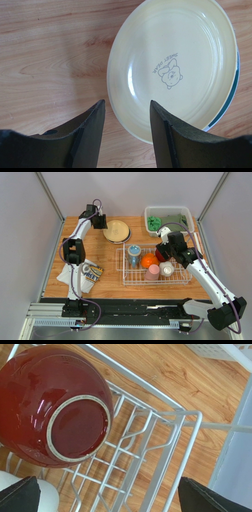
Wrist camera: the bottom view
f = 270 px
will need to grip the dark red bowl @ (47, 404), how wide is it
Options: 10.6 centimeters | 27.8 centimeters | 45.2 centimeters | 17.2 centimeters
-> 10.6 centimeters
